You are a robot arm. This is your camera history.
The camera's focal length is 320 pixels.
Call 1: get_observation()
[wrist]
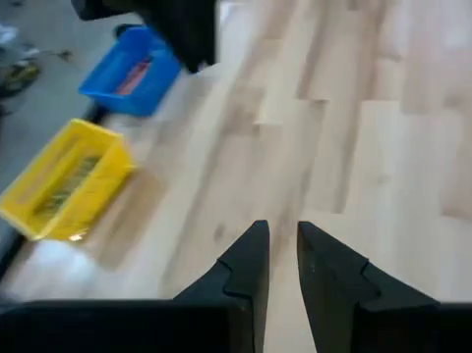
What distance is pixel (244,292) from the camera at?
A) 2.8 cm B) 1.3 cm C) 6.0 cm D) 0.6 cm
C

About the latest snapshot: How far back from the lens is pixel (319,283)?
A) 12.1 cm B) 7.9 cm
B

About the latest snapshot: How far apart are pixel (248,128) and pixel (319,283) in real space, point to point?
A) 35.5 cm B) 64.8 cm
A

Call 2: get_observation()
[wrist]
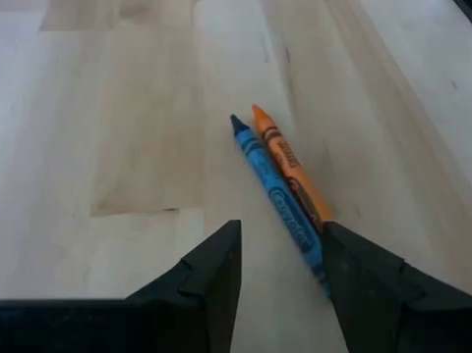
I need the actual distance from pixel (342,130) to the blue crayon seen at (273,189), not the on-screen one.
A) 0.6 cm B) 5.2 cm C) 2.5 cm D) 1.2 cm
B

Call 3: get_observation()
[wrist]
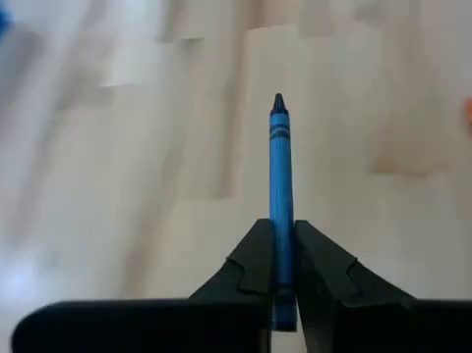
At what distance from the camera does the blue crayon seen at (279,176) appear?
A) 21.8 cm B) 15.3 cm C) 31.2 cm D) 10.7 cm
D

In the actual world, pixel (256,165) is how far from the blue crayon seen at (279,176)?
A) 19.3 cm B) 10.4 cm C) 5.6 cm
B

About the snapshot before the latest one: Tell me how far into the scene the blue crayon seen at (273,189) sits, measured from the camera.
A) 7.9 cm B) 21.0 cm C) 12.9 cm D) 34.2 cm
C

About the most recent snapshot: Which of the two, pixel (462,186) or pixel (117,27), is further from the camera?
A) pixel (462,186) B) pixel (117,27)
B

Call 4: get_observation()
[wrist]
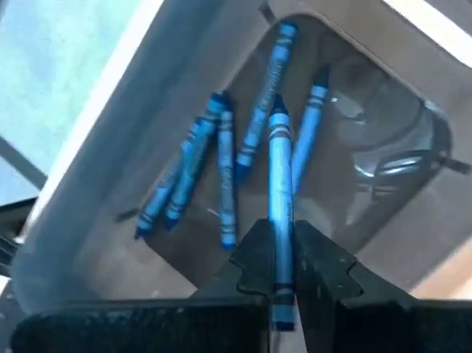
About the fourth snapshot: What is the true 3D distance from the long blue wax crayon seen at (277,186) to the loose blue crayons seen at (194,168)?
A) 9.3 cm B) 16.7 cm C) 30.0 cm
A

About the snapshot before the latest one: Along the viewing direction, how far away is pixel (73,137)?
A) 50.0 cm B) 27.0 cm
B

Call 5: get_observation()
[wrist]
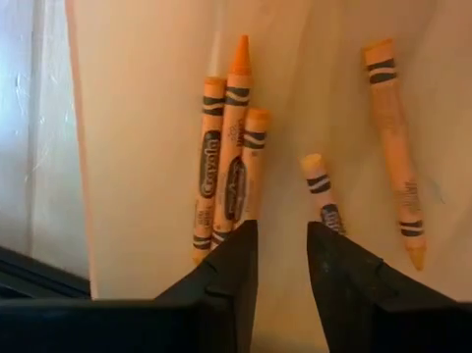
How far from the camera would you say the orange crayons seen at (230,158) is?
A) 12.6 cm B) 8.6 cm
A

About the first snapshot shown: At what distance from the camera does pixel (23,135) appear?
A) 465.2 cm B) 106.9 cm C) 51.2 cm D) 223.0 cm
D

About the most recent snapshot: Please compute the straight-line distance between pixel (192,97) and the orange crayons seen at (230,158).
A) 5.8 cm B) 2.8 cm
B

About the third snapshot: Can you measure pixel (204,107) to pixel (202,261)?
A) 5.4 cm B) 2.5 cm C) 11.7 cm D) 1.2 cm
C

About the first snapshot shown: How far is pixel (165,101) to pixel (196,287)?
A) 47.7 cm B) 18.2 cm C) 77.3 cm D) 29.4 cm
A

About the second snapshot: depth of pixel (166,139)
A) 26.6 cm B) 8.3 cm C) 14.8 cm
C

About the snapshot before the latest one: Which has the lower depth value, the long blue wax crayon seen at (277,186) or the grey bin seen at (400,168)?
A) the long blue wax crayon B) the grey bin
A

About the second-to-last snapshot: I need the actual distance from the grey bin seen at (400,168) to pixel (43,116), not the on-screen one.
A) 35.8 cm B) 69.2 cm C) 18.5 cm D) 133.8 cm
D

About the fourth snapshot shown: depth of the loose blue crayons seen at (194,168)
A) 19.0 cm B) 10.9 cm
A

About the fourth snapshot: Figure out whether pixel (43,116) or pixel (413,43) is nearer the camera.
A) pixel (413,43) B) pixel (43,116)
A

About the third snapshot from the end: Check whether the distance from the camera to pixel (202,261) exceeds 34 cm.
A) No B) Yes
A

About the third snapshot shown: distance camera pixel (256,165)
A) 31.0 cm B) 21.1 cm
B

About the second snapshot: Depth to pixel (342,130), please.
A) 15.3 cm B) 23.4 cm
A

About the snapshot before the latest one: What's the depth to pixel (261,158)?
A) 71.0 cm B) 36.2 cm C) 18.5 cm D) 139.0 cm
C

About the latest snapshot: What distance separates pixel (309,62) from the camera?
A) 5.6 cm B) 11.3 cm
B

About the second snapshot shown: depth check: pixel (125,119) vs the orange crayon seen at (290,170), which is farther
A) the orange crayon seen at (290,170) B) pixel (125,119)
B

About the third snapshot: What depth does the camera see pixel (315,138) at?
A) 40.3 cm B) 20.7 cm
B

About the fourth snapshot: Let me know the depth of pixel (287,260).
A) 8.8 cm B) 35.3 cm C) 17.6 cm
A

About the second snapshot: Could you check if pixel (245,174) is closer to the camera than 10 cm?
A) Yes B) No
B

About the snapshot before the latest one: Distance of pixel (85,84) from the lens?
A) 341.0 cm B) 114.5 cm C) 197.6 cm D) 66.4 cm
B

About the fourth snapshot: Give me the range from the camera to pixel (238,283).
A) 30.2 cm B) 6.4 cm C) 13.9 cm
B

